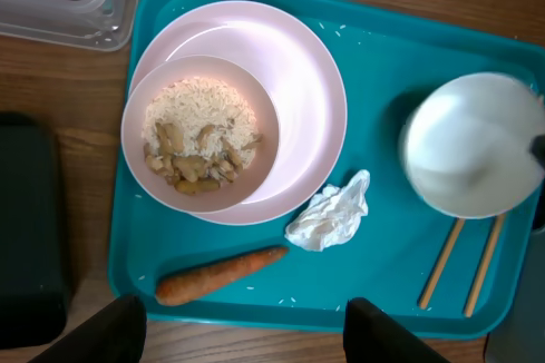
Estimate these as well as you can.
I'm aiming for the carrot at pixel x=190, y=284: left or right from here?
left

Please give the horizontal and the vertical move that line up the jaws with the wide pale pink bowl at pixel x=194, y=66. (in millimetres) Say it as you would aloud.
left forty millimetres and up thirty millimetres

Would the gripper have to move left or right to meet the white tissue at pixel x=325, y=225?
right

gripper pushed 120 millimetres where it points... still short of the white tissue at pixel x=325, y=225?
yes

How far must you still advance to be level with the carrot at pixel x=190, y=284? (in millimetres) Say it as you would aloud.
one hundred seventy-eight millimetres

